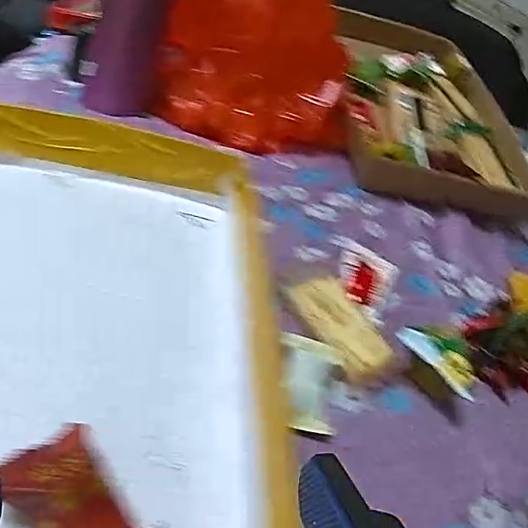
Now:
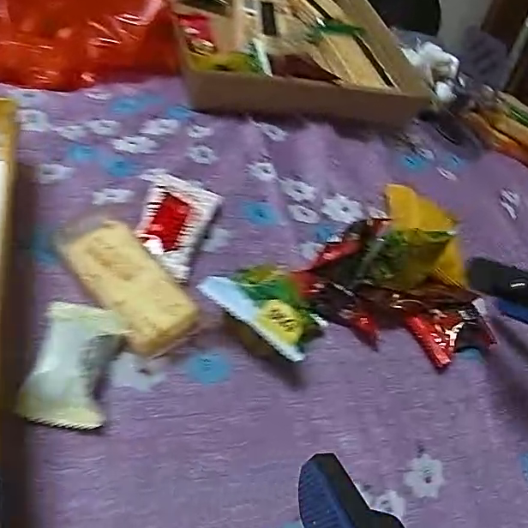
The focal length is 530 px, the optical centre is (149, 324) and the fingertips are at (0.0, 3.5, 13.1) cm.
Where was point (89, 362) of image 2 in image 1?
[321, 383]
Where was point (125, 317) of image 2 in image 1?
[341, 352]
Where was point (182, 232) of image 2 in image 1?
[371, 291]
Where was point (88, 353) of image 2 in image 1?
[320, 376]
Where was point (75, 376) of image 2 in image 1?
[314, 393]
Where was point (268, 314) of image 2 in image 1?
[449, 363]
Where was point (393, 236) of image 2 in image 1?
out of view
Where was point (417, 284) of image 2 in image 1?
out of view
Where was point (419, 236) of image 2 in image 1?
out of view
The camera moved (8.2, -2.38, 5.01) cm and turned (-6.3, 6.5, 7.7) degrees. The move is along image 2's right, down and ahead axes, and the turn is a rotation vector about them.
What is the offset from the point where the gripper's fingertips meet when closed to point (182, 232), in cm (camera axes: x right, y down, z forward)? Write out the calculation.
Same point in image 1: (371, 291)
Lens distortion: too large to triangulate
Depth ≈ 27.2 cm
Right of the camera = (x - centre x) × depth / focal length = (182 - 149) × 27.2 / 530 = 1.7 cm
Down from the camera = (y - centre y) × depth / focal length = (232 - 324) × 27.2 / 530 = -4.7 cm
Offset = (right, down, depth) - fingertips = (1.7, -4.7, 27.2) - (0.0, 3.5, 13.1) = (1.7, -8.2, 14.1) cm
Is that point where the fingertips would close? no
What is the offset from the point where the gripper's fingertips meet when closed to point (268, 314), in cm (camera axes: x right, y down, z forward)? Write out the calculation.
Same point in image 1: (449, 363)
Lens distortion: too large to triangulate
Depth ≈ 22.2 cm
Right of the camera = (x - centre x) × depth / focal length = (268 - 149) × 22.2 / 530 = 5.0 cm
Down from the camera = (y - centre y) × depth / focal length = (314 - 324) × 22.2 / 530 = -0.4 cm
Offset = (right, down, depth) - fingertips = (5.0, -0.4, 22.2) - (0.0, 3.5, 13.1) = (5.0, -3.9, 9.1) cm
Is that point where the fingertips would close? no
